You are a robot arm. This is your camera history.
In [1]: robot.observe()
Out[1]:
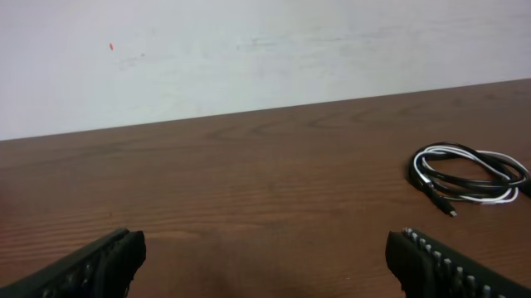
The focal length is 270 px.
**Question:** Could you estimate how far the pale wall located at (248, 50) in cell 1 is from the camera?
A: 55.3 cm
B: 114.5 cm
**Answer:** A

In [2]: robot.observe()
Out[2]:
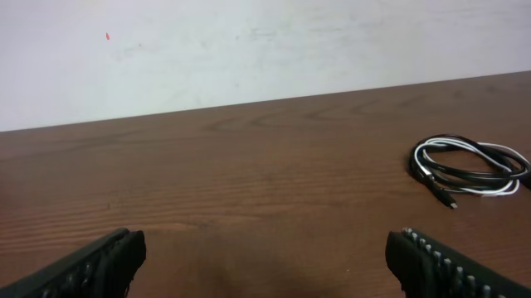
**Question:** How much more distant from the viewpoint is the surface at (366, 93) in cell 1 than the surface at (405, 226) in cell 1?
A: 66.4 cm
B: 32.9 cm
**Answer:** B

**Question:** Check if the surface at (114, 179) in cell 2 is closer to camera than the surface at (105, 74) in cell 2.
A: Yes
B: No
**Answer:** A

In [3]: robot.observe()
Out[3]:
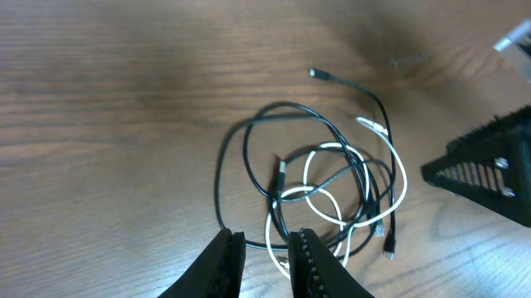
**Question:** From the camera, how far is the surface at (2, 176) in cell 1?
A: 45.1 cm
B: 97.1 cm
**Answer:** A

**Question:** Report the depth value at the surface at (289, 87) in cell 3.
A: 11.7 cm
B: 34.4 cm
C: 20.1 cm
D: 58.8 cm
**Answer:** B

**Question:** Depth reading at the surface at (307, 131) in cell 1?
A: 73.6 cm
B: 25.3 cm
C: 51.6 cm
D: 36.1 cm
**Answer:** C

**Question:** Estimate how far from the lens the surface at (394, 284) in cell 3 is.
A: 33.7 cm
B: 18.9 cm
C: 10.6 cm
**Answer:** A

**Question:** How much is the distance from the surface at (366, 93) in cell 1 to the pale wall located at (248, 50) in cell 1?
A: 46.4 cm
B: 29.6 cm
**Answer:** B

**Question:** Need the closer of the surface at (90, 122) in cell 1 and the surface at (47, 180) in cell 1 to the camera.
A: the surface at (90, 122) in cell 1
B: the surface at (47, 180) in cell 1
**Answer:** B

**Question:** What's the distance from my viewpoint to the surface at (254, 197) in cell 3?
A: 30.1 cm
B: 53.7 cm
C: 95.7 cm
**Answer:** A

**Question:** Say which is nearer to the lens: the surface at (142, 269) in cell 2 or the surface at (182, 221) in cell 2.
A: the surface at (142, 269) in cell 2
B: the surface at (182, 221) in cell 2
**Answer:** A

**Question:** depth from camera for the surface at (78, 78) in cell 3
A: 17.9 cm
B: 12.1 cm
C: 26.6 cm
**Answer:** C

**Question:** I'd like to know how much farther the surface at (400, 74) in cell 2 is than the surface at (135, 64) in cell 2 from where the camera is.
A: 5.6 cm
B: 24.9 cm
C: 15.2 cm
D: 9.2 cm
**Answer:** D

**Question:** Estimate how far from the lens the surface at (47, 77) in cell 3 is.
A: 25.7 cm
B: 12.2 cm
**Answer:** A

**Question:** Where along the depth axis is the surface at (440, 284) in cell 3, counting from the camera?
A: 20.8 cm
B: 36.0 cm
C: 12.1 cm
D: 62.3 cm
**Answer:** B

